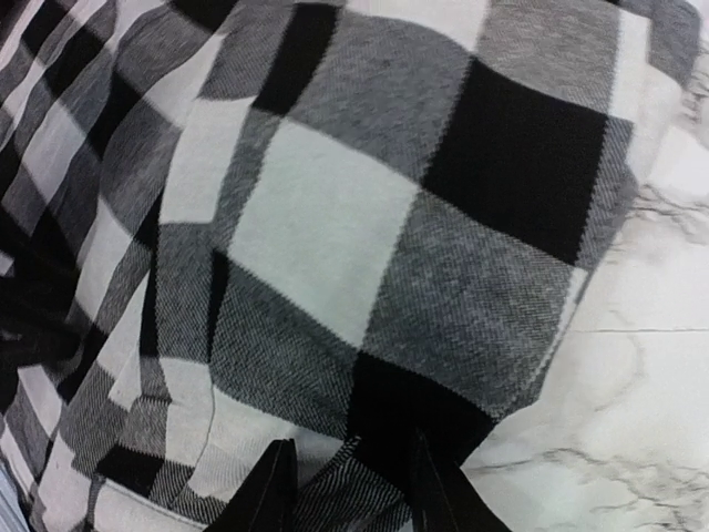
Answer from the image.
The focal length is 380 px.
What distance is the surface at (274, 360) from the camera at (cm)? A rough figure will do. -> 10cm
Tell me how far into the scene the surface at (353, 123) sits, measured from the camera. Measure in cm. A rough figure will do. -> 10cm
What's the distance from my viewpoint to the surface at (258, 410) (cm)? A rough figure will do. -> 10cm
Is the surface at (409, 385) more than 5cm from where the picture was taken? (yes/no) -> yes
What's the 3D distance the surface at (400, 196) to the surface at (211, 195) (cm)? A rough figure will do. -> 6cm
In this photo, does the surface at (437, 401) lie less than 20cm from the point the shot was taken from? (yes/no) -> yes
